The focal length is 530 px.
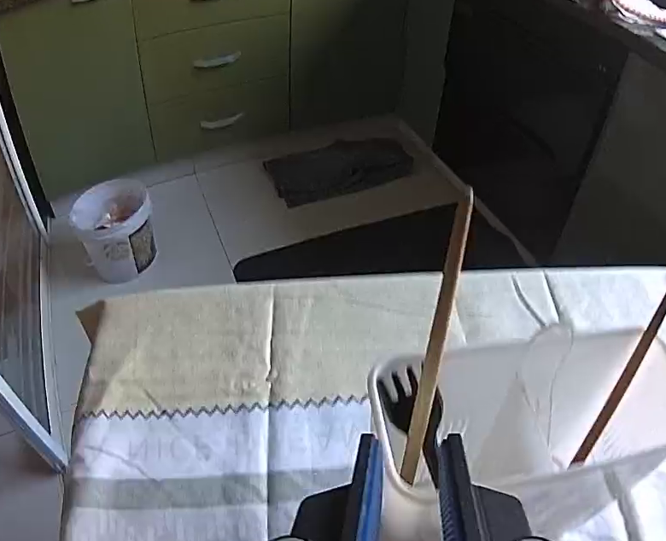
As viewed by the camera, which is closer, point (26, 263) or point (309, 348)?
point (309, 348)

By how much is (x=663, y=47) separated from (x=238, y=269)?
1.183m

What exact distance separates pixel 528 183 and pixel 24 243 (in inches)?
54.15

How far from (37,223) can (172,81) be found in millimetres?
599

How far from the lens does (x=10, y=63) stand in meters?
1.193

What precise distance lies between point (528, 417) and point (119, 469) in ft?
0.885

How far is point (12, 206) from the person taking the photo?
4.078 feet

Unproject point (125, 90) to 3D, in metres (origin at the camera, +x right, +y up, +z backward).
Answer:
(-0.633, 0.543, -1.431)

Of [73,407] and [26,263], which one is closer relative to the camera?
[73,407]

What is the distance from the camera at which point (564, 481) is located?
0.173 metres

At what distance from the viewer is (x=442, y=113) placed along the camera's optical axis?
1592 millimetres

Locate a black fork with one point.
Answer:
(405, 397)

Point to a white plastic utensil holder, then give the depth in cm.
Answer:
(635, 397), 21.9 cm

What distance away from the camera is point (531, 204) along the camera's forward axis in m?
1.318

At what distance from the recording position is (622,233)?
1033 mm

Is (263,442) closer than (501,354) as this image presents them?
No

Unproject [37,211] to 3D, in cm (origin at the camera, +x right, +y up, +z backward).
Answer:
(-93.9, 20.5, -146.7)

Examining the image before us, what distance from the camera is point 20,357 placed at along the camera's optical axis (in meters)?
0.987

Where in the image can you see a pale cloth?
(208, 414)

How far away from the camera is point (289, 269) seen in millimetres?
1445
